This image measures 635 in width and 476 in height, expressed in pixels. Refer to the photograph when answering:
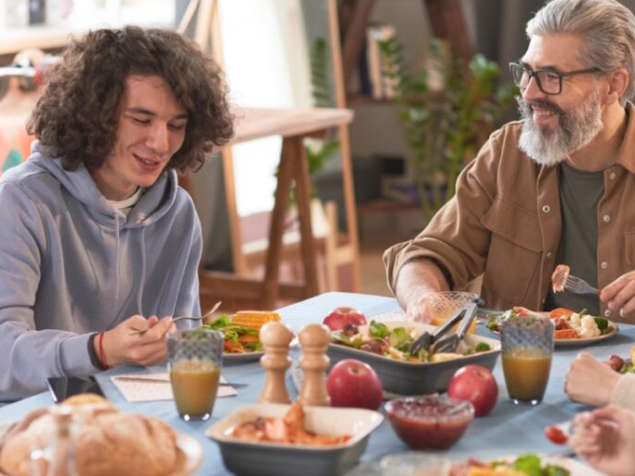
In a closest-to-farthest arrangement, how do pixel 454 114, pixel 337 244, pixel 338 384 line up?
pixel 338 384
pixel 337 244
pixel 454 114

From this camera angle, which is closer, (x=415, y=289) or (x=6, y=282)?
(x=6, y=282)

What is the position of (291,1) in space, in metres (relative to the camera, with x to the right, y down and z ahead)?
(-0.11, -1.02, 5.45)

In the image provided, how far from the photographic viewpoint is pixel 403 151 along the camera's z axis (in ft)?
23.2

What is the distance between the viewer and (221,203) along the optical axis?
5.18 metres

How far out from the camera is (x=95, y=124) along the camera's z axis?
7.47 ft

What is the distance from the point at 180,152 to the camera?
8.24 feet

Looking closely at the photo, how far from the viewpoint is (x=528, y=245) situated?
2.70m

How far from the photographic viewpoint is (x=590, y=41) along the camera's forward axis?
8.60 feet

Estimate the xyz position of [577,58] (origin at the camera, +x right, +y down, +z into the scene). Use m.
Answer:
(0.54, -0.37, 2.62)

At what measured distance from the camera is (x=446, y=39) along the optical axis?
637cm

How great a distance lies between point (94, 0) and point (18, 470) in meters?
4.29

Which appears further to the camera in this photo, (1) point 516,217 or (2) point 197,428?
(1) point 516,217

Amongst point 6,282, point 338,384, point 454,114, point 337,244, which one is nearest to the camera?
point 338,384

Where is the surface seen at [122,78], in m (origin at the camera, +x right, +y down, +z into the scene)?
(-0.36, -0.29, 2.31)

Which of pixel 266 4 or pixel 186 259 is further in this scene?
pixel 266 4

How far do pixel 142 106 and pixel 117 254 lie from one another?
277 millimetres

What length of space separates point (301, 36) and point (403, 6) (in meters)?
1.61

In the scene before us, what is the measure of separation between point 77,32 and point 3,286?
122 inches

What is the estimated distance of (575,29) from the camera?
8.58 feet

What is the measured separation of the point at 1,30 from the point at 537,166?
3048 millimetres

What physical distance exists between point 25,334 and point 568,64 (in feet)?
4.14

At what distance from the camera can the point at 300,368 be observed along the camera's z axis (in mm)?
1860
